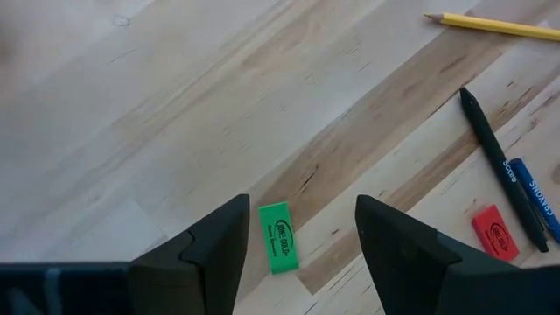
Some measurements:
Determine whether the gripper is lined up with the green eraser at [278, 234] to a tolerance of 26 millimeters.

no

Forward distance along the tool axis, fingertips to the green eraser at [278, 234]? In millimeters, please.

65 millimeters

